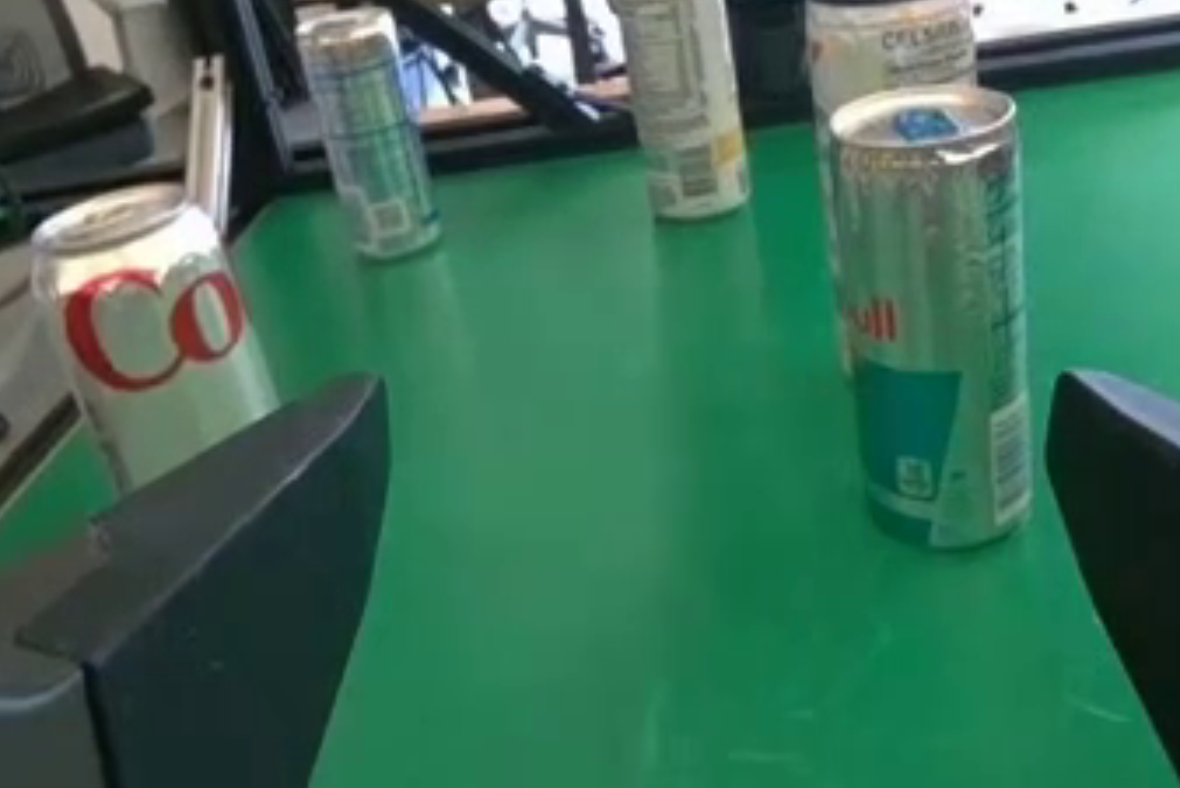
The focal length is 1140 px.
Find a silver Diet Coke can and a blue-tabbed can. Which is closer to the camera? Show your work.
Silver Diet Coke can: pixel (134, 281), depth ≈ 37.5 cm
Blue-tabbed can: pixel (929, 243), depth ≈ 32.1 cm
Compare the depths: 32.1 < 37.5
Closer to the camera: blue-tabbed can
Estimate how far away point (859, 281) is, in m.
0.340
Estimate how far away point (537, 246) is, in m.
0.650
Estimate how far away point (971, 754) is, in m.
0.289
